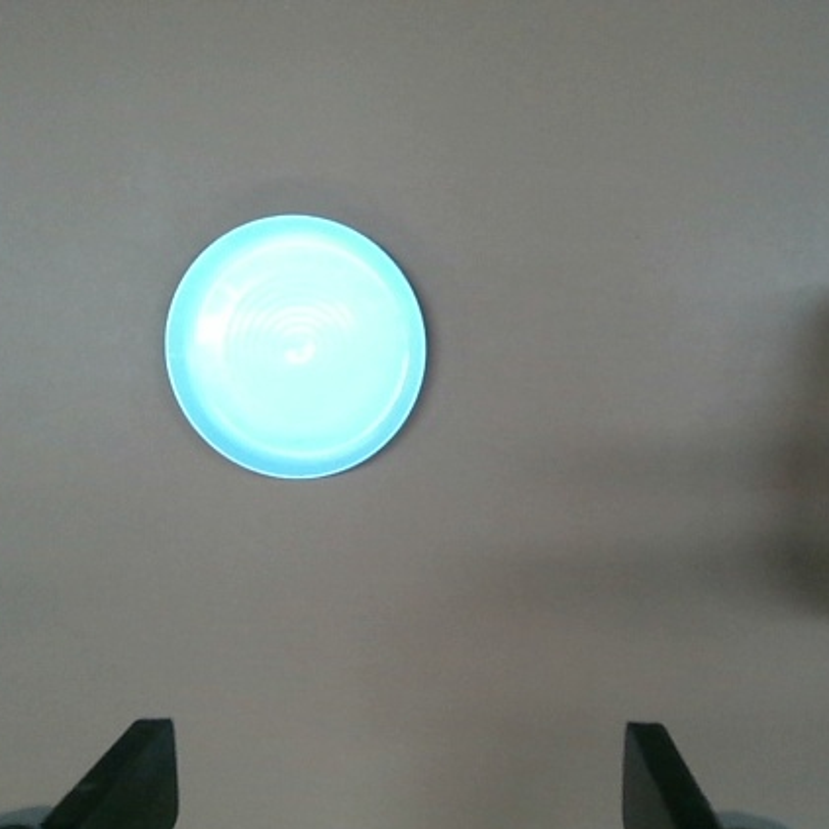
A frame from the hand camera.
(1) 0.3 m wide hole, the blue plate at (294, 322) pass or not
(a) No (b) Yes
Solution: (b)
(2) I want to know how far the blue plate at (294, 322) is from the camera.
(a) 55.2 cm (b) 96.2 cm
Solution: (a)
